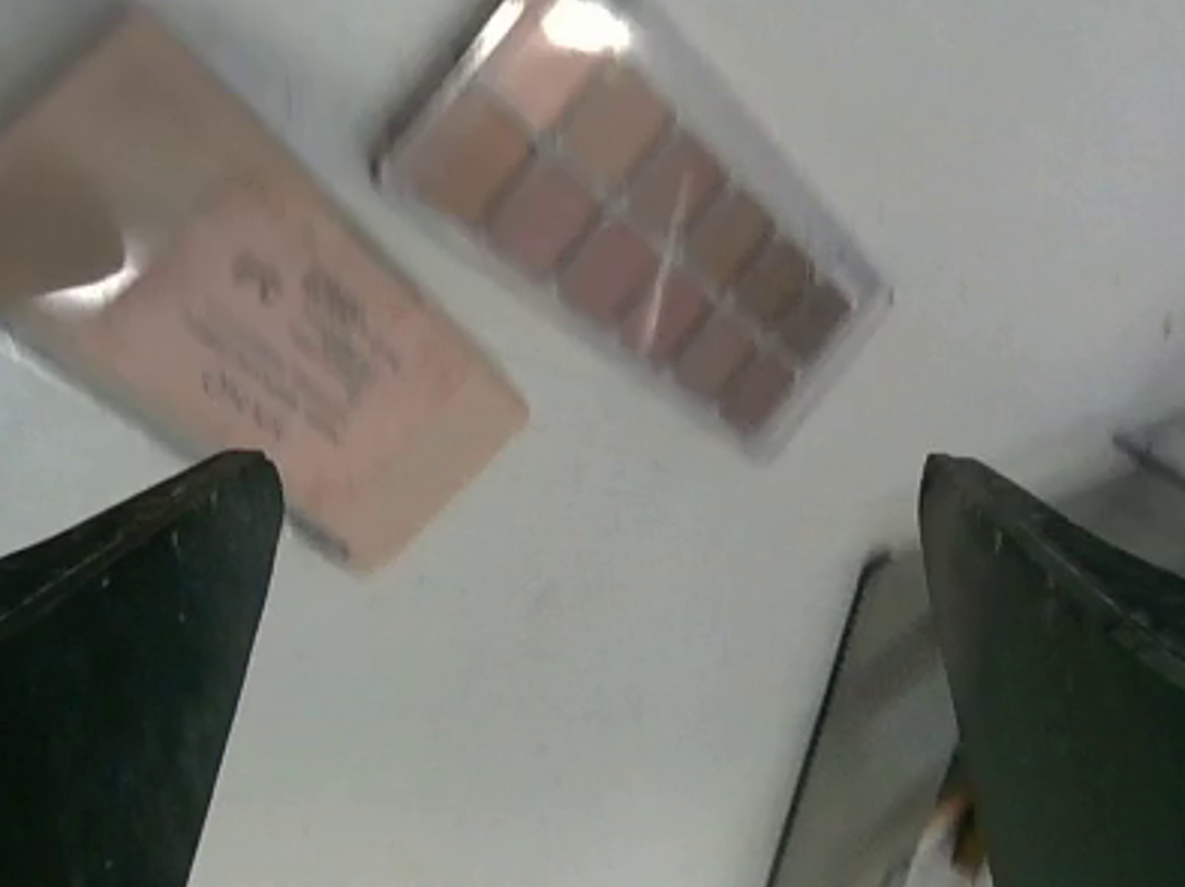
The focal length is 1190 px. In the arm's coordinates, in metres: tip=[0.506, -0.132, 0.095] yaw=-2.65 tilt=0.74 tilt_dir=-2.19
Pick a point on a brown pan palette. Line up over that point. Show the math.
Brown pan palette: at (581, 145)
Going straight down, the gripper lands at: (357, 283)
Error right in the image: about 0.046 m
Error up in the image: about 0.010 m
Image right, in the arm's axes = (cos(yaw), sin(yaw)) = (cos(-2.65), sin(-2.65)) = (-0.882, -0.472)
Image up, in the arm's axes = (-sin(yaw), cos(yaw)) = (0.472, -0.882)
Move = error right * image right + error up * image up = 0.046 * (-0.882, -0.472) + 0.010 * (0.472, -0.882) = (-0.036, -0.031) m
Target = tip + move = (0.506, -0.132) + (-0.036, -0.031) = (0.470, -0.163) m
Distance to move = sqrt((-0.036)^2 + (-0.031)^2) = 0.048 m
Lined up before the move (within 0.02 m)? 0.048 >= 0.02, so no
